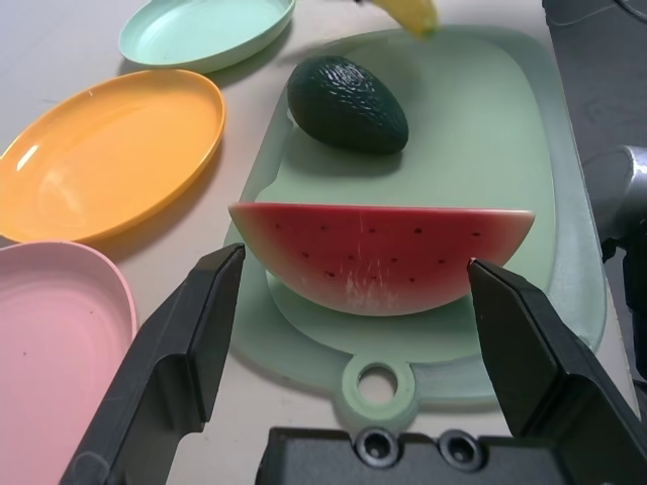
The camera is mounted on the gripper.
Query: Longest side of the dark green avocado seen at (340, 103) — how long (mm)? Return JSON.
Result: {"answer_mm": 92}
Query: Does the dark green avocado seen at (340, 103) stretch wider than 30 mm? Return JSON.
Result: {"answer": true}
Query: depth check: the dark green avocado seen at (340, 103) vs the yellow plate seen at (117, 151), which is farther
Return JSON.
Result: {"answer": "yellow plate"}
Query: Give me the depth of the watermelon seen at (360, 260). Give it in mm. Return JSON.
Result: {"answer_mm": 182}
